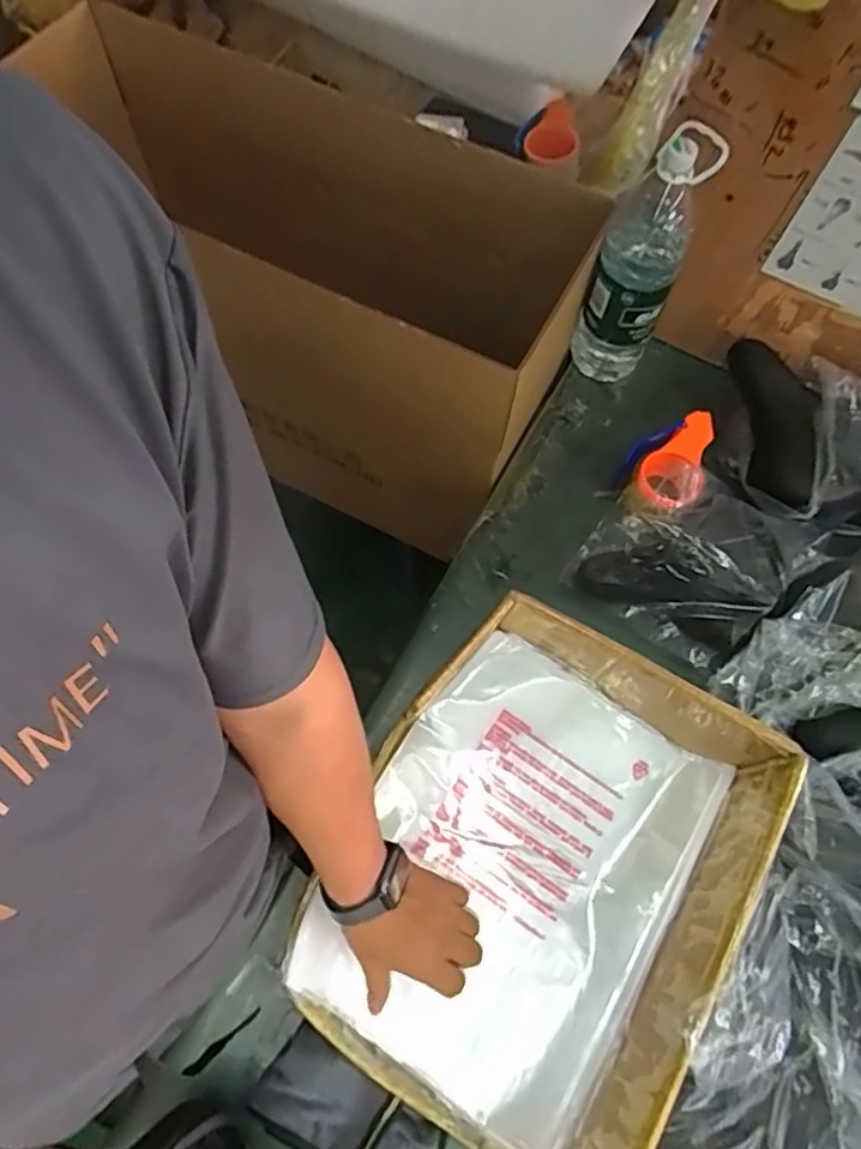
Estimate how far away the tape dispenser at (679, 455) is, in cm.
88.2
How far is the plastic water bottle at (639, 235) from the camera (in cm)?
86.6
